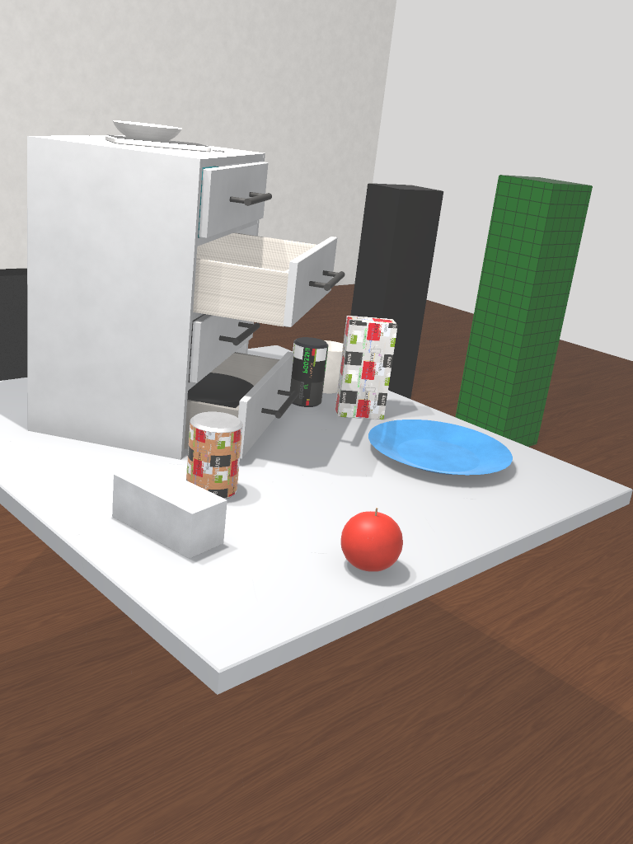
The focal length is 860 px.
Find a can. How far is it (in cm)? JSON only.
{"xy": [308, 371], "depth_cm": 160.6}
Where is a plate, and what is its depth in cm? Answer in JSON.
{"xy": [440, 447], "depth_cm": 150.3}
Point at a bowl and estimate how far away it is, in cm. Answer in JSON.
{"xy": [147, 130], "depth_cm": 139.3}
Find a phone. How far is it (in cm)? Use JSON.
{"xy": [157, 143], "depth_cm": 130.8}
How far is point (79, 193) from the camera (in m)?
1.229
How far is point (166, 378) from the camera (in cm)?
129.3
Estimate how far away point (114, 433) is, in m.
1.341
